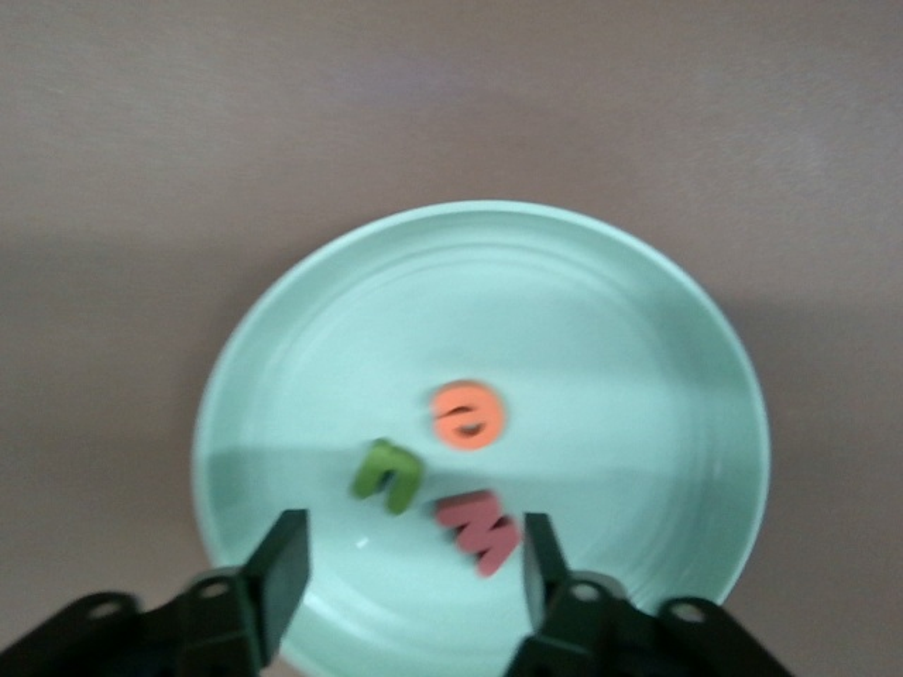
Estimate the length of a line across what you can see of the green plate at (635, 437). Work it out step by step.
Physical span ~ 19.3 cm
Edge pixels: (200, 526), (741, 346)
Apparent span = sqrt((741 - 200)**2 + (526 - 346)**2) = 570 px
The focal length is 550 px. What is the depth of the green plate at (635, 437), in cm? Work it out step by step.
Distance from the camera = focal length * physical span / apparent span = 550 * 19.3 / 570 = 18.6 cm
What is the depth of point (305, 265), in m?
0.17
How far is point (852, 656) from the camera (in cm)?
23.5
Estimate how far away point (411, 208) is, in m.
0.19
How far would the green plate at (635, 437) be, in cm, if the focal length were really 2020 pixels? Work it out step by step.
Distance from the camera = focal length * physical span / apparent span = 2020 * 19.3 / 570 = 68.4 cm
